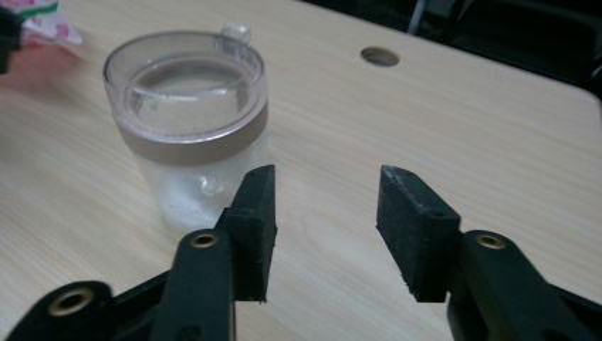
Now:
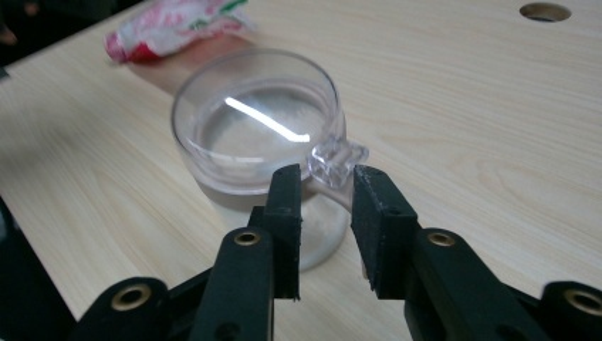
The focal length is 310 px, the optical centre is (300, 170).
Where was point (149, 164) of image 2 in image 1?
out of view
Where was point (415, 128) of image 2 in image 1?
hidden
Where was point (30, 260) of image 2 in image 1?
out of view
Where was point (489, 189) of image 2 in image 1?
[291, 239]
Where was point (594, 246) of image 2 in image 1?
[371, 296]
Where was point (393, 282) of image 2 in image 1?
on the gripper
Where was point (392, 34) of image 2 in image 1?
hidden
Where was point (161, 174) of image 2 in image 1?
out of view
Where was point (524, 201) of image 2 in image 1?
[321, 250]
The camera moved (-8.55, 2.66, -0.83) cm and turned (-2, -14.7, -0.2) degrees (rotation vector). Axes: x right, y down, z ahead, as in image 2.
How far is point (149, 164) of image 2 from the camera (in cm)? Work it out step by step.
In image 1: out of view, so can't triangulate
Depth by eye ≈ 27.7 cm
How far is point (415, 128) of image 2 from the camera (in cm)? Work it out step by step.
In image 1: hidden, so can't triangulate
Depth by eye ≈ 26.3 cm
